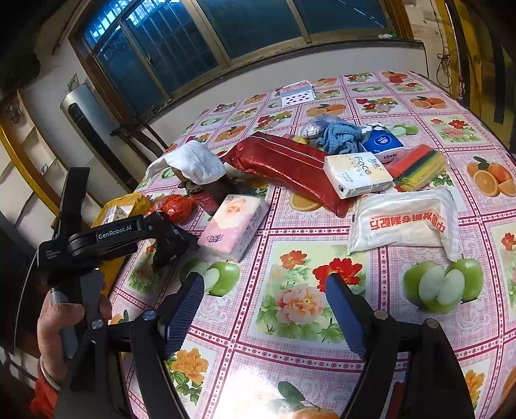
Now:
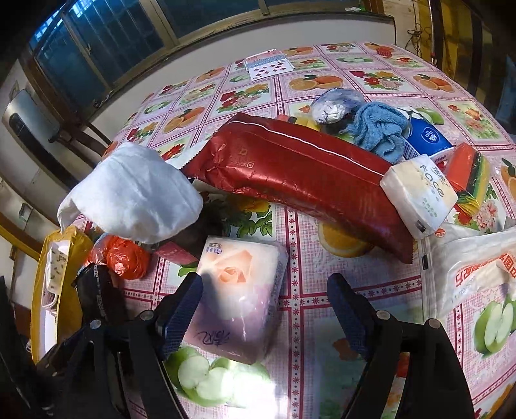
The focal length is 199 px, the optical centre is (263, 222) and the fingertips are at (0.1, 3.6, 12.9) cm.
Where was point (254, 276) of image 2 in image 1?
[244, 209]
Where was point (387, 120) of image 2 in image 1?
[342, 132]
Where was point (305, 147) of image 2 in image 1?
[285, 150]
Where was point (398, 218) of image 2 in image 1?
[332, 187]
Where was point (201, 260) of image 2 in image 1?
[221, 205]
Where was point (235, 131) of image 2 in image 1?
[250, 141]
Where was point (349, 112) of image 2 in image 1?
[322, 130]
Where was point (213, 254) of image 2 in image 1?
[227, 201]
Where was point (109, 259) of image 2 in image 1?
[165, 207]
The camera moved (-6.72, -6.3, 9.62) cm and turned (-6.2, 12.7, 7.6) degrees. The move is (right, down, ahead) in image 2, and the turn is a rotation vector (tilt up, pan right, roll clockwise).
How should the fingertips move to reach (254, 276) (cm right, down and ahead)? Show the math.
Same point in image 1: (244, 209)
Lens distortion: small
With the camera's turn undone = (244, 209) rotated by (6.2, -12.7, -7.6) degrees = (194, 192)
Parallax in y = 192 - 276 = -84 px
Pixels from centre = 192 - 222 = -30 px
Depth = (focal length * move down - pixels from centre * move ahead) / parallax = (199 * (-6.3) - (-30) * 9.62) / (-84) = (-1253.7 - (-288.6)) / (-84) = -965.1 / (-84) = 11.5 cm
Right of the camera = (x - centre x) * depth / focal length = (254 - 263) * 11.5 / 199 = -0.5 cm
Down from the camera = (y - centre y) * depth / focal length = (276 - 222) * 11.5 / 199 = 3.1 cm
From the fingertips = (right, down, depth) - fingertips = (-0.5, 3.1, 11.5) - (0.1, 3.6, 12.9) = (-0.6, -0.5, -1.4) cm
Between the fingers? yes
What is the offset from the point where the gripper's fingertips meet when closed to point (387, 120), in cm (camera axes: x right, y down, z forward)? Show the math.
Same point in image 1: (342, 132)
Lens distortion: too large to triangulate
Estimated depth ≈ 12.4 cm
Right of the camera ≈ 10.2 cm
Down from the camera ≈ -8.4 cm
From the fingertips = (right, down, depth) - fingertips = (10.2, -8.4, 12.4) - (0.1, 3.6, 12.9) = (10.1, -12.0, -0.5) cm
Between the fingers? no
